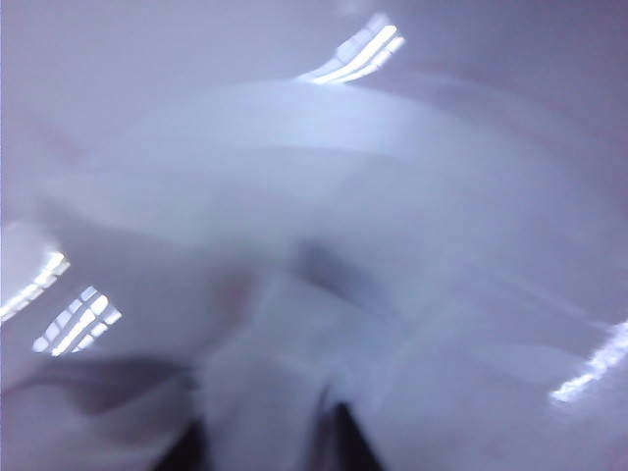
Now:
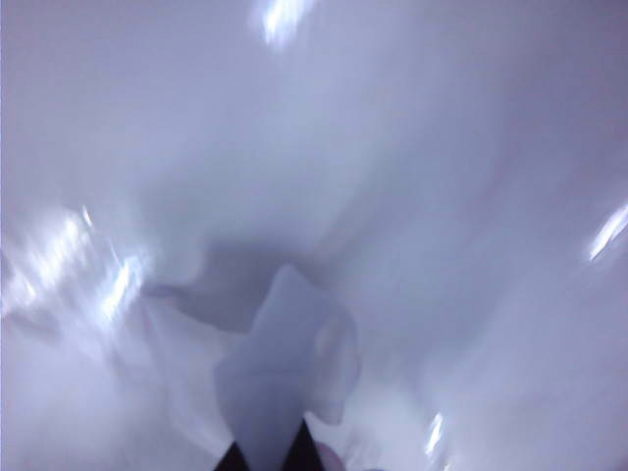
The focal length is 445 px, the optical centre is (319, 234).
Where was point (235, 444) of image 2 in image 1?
on the gripper
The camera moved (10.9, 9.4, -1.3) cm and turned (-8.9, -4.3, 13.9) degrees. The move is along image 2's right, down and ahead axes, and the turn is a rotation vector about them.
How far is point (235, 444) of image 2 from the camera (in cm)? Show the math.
In image 1: it moves with the camera, so can't triangulate
Estimated depth ≈ 8.0 cm
